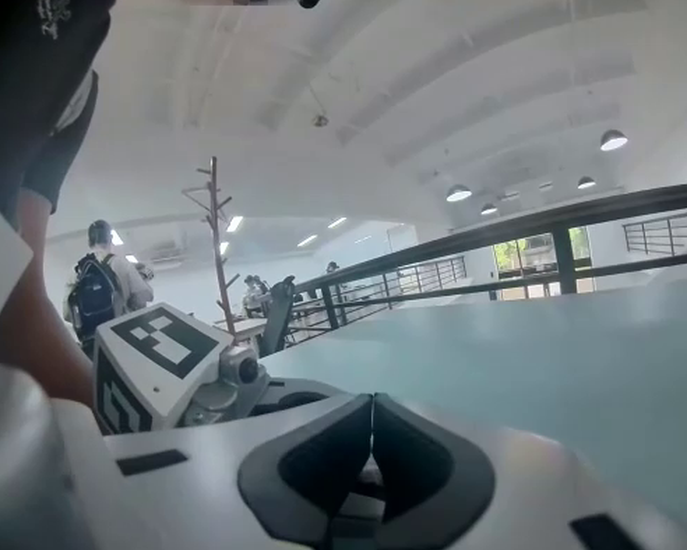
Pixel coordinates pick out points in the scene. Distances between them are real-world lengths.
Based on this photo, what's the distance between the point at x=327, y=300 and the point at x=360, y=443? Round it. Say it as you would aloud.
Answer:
One hundred sixty-seven centimetres.
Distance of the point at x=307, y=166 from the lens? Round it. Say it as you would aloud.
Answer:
Four hundred eleven centimetres.
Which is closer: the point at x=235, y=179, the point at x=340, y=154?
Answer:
The point at x=235, y=179.
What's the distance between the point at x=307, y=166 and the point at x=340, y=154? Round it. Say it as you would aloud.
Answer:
Seventy-nine centimetres.
